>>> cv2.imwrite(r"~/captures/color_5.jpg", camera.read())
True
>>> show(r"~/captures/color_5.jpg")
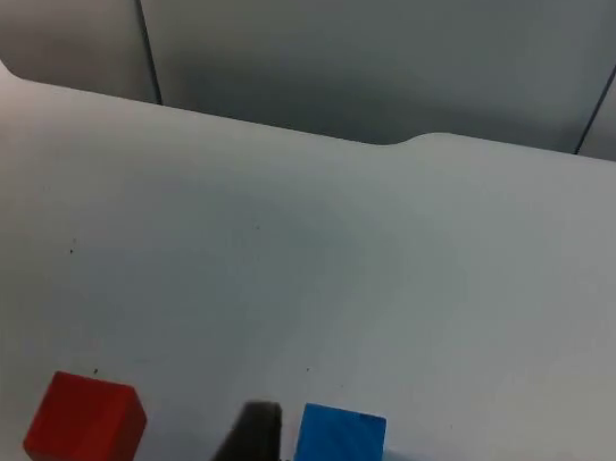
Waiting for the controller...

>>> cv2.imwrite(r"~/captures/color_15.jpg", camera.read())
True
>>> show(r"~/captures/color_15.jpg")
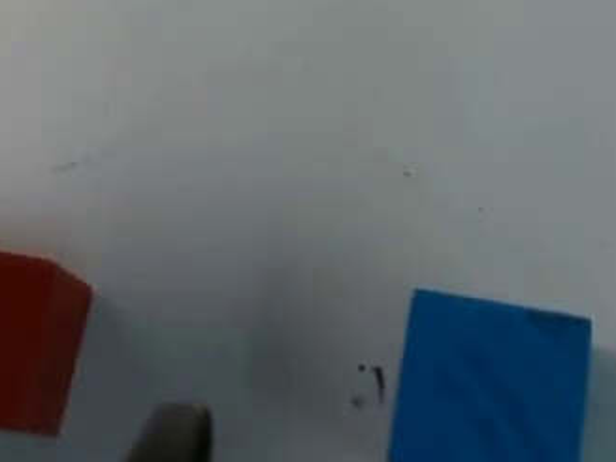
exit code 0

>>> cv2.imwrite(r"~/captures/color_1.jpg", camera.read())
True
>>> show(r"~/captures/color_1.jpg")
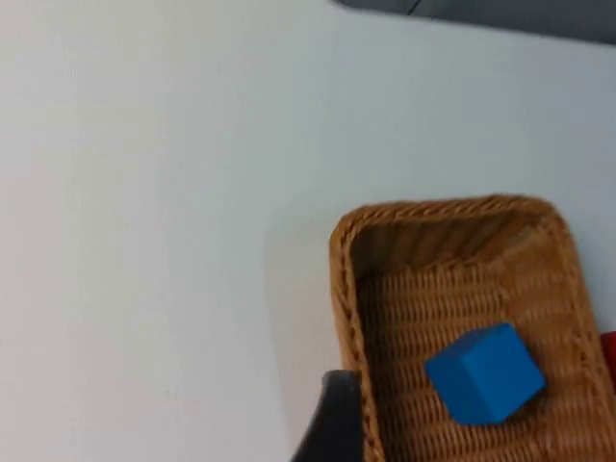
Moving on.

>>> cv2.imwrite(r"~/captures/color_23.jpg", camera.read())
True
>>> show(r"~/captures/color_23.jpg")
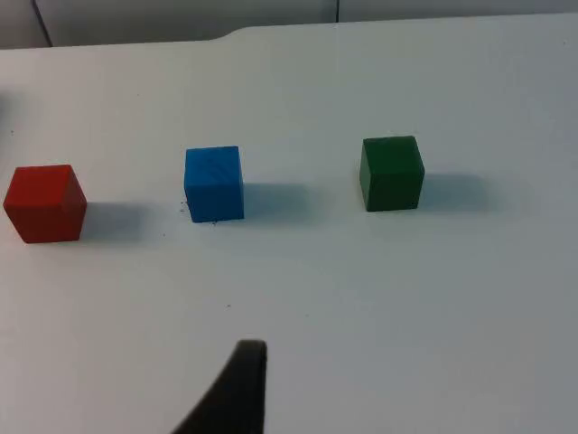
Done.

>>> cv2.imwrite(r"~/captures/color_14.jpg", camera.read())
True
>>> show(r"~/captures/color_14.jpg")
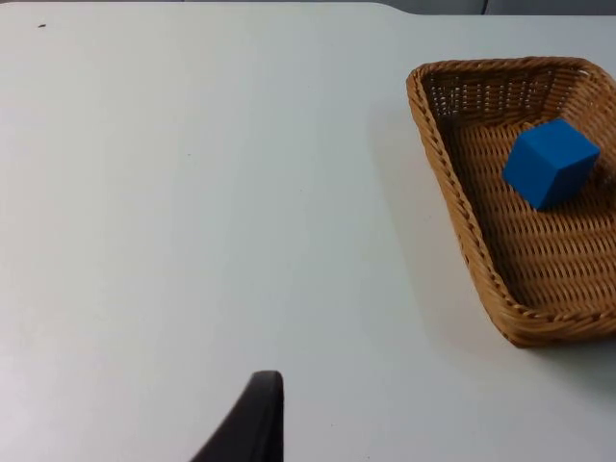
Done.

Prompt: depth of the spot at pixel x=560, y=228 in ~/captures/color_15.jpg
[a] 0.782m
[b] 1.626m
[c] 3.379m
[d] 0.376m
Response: d

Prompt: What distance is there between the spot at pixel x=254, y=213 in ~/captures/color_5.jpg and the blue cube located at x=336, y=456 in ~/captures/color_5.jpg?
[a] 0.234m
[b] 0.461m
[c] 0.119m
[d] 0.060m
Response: a

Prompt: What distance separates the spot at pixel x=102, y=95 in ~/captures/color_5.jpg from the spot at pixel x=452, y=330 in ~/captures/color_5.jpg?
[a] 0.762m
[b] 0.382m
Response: b

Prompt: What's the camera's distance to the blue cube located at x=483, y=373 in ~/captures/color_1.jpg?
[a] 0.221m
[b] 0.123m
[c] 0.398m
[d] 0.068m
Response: c

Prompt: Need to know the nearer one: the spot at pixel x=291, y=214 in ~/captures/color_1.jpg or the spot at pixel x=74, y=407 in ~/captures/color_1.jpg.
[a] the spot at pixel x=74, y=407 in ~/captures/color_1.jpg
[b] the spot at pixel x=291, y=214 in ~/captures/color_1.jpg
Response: a

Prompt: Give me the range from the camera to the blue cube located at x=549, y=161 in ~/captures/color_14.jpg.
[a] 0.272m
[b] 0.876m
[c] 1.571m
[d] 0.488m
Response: d

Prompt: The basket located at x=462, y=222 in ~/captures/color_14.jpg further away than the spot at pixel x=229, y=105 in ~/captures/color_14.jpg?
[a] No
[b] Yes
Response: a

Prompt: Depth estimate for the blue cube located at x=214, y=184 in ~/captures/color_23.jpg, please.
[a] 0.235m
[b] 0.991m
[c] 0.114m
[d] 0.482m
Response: d

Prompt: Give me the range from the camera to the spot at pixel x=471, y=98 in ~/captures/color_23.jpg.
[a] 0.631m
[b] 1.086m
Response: a

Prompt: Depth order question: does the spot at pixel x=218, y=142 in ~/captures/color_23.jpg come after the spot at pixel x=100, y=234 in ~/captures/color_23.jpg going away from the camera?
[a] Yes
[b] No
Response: a

